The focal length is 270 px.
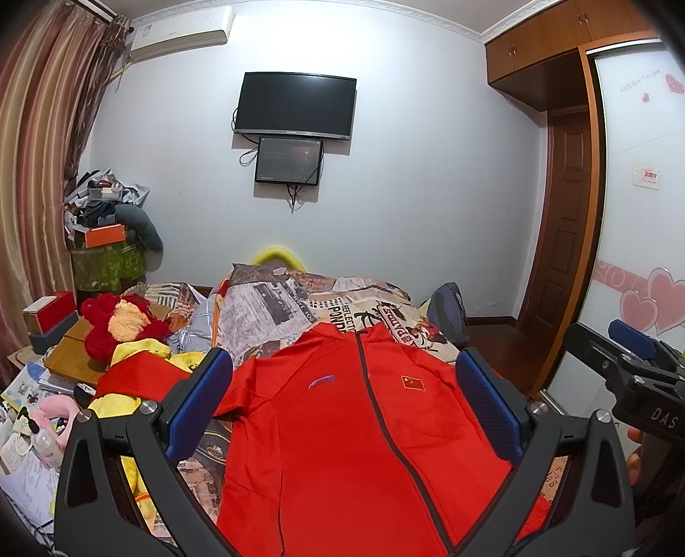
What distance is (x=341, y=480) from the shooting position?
28.5cm

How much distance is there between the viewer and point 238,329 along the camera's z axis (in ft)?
2.438

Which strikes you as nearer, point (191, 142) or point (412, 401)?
point (412, 401)

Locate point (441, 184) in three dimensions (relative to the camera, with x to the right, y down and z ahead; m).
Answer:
(0.700, -0.662, 1.722)

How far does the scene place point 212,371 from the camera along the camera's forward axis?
0.095m

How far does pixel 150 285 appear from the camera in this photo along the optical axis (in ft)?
3.495

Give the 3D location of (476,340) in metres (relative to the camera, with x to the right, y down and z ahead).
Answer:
(1.055, 0.488, 1.887)

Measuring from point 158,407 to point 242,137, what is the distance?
1.773 m

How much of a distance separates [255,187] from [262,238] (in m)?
0.335

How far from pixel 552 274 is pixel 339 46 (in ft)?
7.715

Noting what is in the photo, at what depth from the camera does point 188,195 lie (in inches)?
59.57

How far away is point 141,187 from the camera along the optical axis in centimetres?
141.8

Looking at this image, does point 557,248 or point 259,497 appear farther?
point 557,248

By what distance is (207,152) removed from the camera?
144.4cm

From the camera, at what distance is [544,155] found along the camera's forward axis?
66.55 inches

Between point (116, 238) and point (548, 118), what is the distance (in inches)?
132.95

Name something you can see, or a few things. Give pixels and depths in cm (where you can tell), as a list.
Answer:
- red zip jacket (352,434): 38.9 cm
- red plush toy (120,324): 54.0 cm
- cluttered low table (59,355)

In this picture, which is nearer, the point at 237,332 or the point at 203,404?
the point at 203,404
